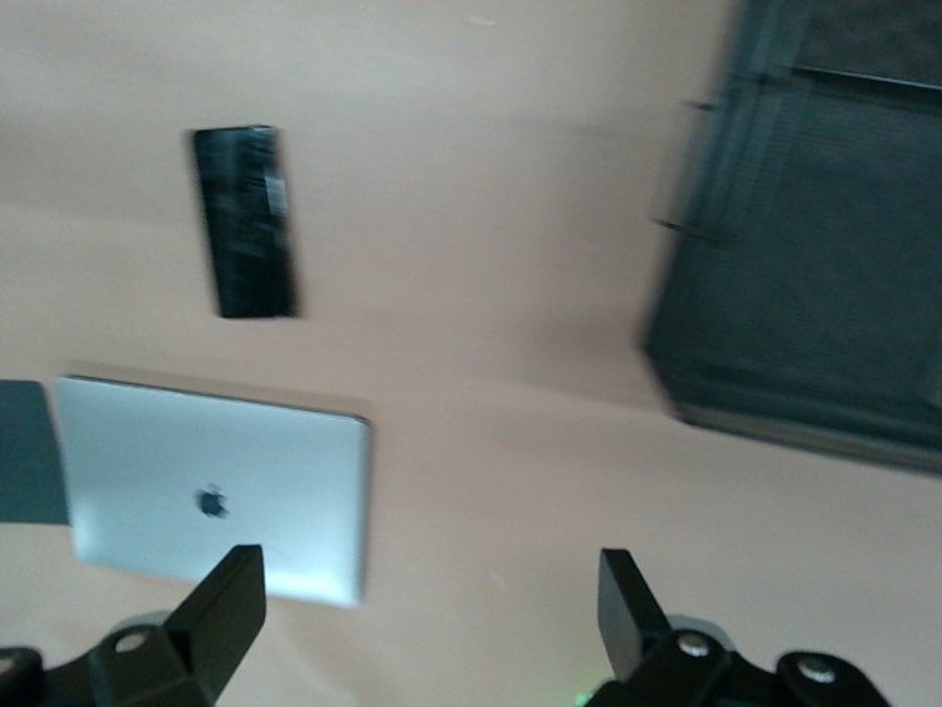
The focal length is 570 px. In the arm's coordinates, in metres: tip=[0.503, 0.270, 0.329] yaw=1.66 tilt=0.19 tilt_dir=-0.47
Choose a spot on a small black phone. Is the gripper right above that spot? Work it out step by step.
Small black phone: at (240, 177)
Spot straight below the gripper: (498, 317)
Error right in the picture: about -0.211 m
Error up in the picture: about 0.117 m
Picture right, in the arm's axes = (cos(yaw), sin(yaw)) = (cos(1.66), sin(1.66)) = (-0.089, 0.996)
Picture up, in the arm's axes = (-sin(yaw), cos(yaw)) = (-0.996, -0.089)
Move = error right * picture right + error up * picture up = -0.211 * (-0.089, 0.996) + 0.117 * (-0.996, -0.089) = (-0.098, -0.221) m
Goal = tip + move = (0.503, 0.270) + (-0.098, -0.221) = (0.405, 0.049) m
Length of the move = sqrt((-0.098)^2 + (-0.221)^2) = 0.242 m
Lined up (within 0.02 m)? 0.242 >= 0.02, so no
